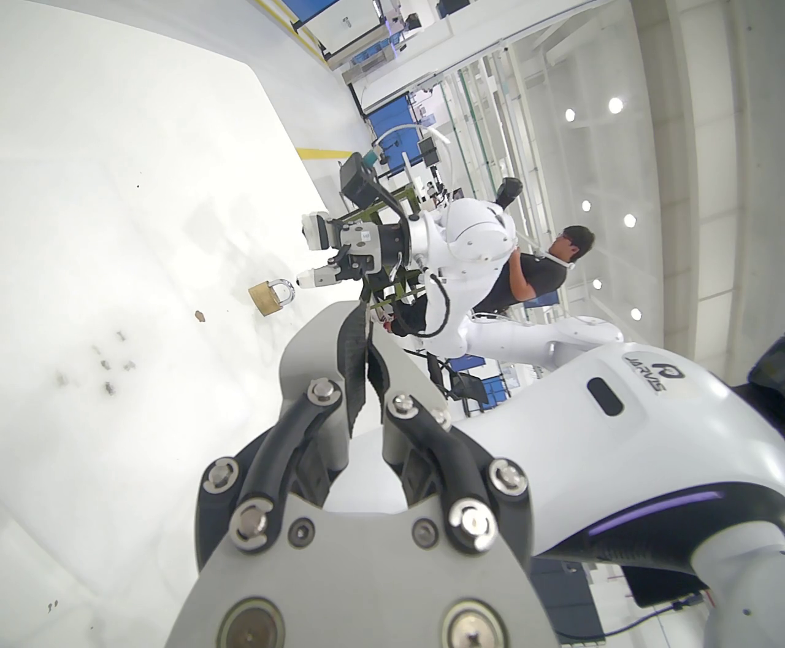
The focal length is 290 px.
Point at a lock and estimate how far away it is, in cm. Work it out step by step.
Pixel: (270, 296)
Edge pixels: (267, 281), (281, 309)
Size in pixels = √((281 - 267)² + (309 - 281)²) = 31 px
Real size ≈ 4.4 cm
Depth = focal length × real size / size in pixels = 290 × 4.4 / 31 = 41.2 cm
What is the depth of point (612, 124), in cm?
370.0
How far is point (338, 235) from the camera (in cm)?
39.8
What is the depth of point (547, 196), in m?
4.949
